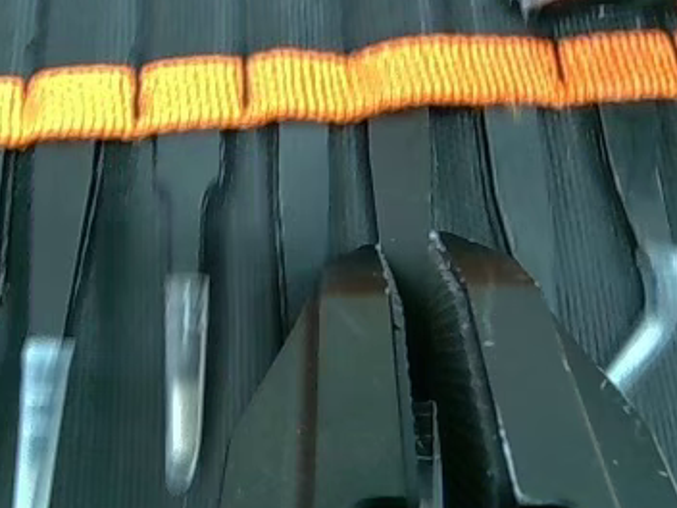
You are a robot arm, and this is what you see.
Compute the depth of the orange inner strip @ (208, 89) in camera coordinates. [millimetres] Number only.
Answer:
104
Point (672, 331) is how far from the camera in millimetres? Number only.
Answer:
100
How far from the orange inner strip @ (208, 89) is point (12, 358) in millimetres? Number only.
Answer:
45
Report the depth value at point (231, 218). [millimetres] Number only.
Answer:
106
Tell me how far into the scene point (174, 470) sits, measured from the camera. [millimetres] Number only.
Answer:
98
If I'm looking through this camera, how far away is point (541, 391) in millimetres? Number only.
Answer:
65
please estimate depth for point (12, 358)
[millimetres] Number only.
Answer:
103
